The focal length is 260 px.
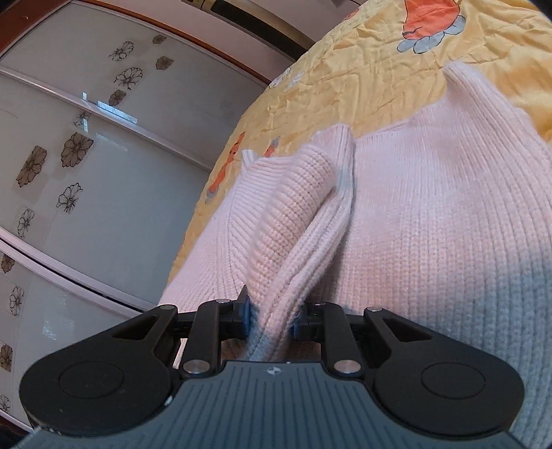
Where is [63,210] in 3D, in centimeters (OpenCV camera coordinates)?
(-86.1, -9.0, 79.7)

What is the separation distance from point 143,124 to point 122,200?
376 mm

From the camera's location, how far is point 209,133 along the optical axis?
1.201 m

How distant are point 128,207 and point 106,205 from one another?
0.336 feet

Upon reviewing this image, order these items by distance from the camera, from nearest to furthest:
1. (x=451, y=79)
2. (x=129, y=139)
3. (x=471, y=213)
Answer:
(x=471, y=213) → (x=451, y=79) → (x=129, y=139)

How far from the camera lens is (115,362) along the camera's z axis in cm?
5.2

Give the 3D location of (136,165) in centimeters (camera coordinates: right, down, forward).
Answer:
(-61.1, -29.8, 100.5)

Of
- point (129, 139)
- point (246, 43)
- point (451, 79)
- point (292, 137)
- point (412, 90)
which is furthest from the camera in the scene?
point (246, 43)

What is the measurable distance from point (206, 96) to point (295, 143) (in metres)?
1.155

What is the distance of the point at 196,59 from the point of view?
123.4cm

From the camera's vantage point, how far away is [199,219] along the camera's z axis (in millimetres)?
660

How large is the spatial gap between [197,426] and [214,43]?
5.756 feet

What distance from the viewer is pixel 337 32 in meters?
0.424

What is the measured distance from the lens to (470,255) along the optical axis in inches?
2.89

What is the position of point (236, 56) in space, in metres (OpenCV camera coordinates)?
(-0.229, -1.109, 1.333)

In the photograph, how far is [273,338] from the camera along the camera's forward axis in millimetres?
99

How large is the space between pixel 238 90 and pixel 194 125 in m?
0.404

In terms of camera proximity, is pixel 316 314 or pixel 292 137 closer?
pixel 316 314

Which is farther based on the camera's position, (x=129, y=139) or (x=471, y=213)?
(x=129, y=139)

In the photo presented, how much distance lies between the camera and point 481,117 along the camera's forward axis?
8.5 centimetres

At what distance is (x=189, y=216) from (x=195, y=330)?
3.596ft

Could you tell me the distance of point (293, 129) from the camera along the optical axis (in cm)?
37.0

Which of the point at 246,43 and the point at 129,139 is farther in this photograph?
the point at 246,43
